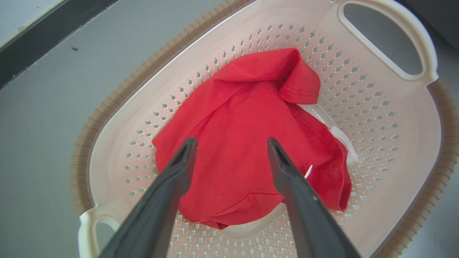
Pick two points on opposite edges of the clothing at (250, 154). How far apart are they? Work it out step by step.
Physical size ≈ 19.0 cm
Endpoints: (236, 58), (260, 218)
Size in the image = sqrt((260 - 236)^2 + (218 - 58)^2) = 162 px
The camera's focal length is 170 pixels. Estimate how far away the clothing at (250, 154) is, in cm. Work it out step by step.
Distance = focal length * physical size / size in the image = 170 * 19.0 / 162 = 19.9 cm
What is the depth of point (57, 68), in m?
0.278
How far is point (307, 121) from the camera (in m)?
0.221
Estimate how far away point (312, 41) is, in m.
0.191
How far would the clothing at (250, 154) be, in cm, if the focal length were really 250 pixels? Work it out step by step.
Distance = focal length * physical size / size in the image = 250 * 19.0 / 162 = 29.3 cm
